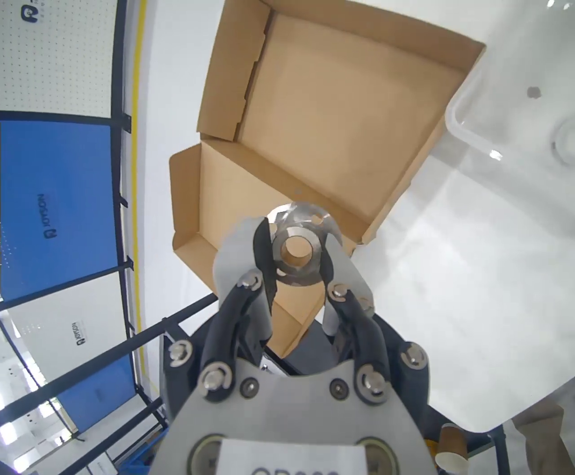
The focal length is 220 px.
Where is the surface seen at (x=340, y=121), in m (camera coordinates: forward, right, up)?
(0.292, 0.076, 0.161)

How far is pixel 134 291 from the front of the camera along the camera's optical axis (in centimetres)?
239.5

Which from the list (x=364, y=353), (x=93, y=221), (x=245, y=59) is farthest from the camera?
(x=93, y=221)

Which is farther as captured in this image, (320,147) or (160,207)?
(160,207)

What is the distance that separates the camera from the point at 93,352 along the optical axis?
235.2 centimetres

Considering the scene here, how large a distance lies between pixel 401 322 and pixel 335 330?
0.298m

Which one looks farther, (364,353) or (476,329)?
(476,329)

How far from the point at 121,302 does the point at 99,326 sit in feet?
1.084

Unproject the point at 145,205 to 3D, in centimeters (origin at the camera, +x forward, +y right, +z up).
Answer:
(169.4, -112.4, 26.7)

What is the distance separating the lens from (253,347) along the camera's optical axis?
0.293ft

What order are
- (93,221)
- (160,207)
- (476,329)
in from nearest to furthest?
(476,329)
(160,207)
(93,221)

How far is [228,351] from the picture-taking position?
0.226 ft

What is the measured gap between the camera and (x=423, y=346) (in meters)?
0.316

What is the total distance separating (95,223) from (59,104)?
3.054 feet

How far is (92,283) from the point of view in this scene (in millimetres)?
1967

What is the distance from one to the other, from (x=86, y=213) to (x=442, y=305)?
2.349 m

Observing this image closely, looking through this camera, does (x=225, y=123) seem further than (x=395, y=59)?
Yes

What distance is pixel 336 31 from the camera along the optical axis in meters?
0.262

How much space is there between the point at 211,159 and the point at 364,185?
9.65 inches

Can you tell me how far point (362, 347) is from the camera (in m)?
0.069

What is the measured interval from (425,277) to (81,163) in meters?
2.203

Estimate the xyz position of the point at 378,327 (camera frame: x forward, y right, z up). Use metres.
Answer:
(0.077, 0.034, -0.032)

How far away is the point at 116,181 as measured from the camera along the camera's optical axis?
1.789 meters
